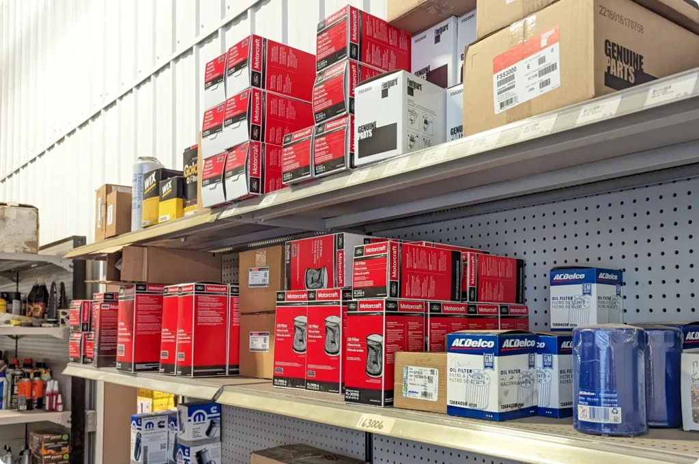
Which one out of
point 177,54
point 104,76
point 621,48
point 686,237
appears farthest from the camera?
point 104,76

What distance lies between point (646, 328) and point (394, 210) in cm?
97

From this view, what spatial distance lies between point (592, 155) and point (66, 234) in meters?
4.80

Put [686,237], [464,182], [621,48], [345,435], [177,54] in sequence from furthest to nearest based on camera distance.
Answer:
[177,54] → [345,435] → [464,182] → [686,237] → [621,48]

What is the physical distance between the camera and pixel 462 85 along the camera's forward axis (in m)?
1.49

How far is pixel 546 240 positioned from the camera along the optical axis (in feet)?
5.35

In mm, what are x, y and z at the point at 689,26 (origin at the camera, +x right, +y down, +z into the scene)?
(689, -416, 1261)

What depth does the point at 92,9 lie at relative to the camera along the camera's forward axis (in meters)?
4.89

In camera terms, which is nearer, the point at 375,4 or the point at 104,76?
the point at 375,4

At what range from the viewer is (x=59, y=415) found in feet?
13.6

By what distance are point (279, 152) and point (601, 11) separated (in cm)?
112

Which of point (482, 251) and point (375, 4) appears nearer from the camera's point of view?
point (482, 251)

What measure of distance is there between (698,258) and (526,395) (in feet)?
1.57

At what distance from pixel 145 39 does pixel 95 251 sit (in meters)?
1.72

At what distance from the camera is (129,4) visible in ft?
14.2

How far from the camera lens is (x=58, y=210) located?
541 cm

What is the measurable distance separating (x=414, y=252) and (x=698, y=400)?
2.02ft

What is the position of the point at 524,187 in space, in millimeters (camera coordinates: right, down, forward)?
(442, -112, 1574)

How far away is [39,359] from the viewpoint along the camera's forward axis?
510 centimetres

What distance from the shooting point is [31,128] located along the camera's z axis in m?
6.12

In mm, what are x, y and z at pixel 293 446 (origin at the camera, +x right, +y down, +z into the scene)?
(-202, 779, 2266)

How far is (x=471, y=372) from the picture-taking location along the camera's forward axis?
1197 millimetres
